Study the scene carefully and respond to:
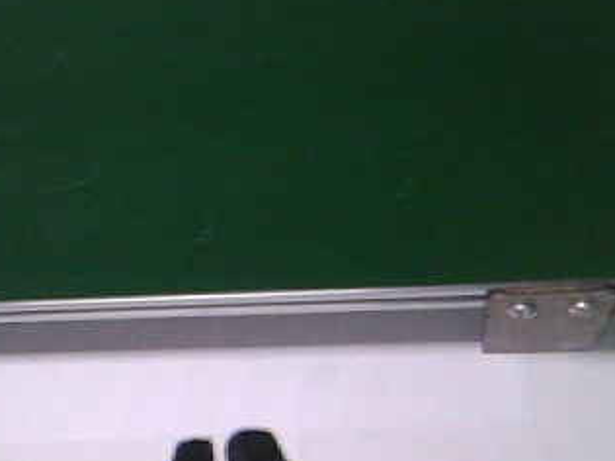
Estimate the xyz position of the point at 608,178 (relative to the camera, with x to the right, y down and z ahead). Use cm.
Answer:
(8.1, -1.4, 27.1)

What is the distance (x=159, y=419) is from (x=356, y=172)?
0.388 ft

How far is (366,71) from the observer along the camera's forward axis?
29.1 centimetres

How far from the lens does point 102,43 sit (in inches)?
12.01

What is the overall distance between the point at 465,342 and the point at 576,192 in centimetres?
7.9

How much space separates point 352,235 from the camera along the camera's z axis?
0.901ft

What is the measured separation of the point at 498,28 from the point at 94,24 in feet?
0.41

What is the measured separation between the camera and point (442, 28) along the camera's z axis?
292 millimetres

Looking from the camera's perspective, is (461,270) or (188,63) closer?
(461,270)

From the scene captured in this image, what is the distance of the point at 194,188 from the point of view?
285 millimetres

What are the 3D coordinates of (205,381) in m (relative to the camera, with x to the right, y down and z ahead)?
(-0.036, 0.053, 0.336)

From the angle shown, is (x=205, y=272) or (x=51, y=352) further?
(x=51, y=352)

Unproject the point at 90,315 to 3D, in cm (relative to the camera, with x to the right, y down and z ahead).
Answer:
(-6.6, 2.6, 28.9)

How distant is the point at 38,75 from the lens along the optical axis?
0.30m

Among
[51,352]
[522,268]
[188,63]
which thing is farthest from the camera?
[51,352]

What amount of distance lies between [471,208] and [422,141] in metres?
0.02

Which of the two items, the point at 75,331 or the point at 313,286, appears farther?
the point at 75,331

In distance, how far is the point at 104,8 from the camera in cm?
30.9

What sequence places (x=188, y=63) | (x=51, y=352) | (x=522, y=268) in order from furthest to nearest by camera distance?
(x=51, y=352) > (x=188, y=63) > (x=522, y=268)

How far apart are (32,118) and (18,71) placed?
18mm

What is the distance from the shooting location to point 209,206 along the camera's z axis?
28.3 centimetres

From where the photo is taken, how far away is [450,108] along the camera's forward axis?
0.930 feet
